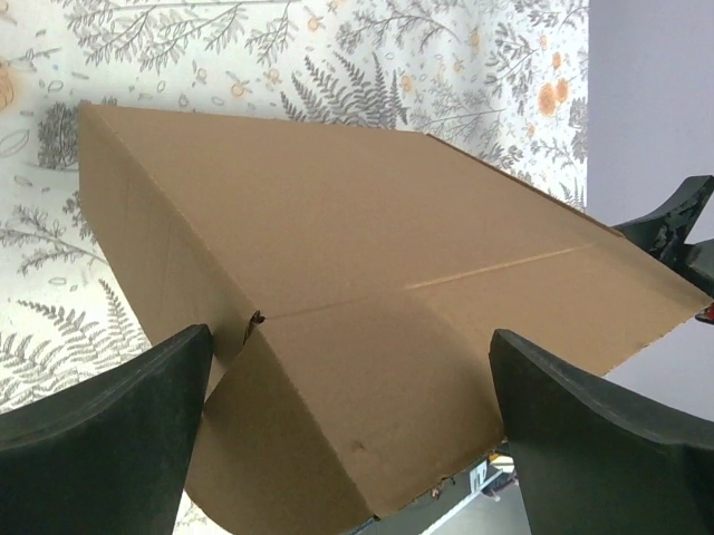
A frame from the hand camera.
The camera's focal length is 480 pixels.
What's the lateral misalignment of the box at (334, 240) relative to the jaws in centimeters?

0.8 centimetres left.

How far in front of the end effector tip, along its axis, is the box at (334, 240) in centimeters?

Around 4.7 centimetres.

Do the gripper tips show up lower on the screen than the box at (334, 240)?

Yes.

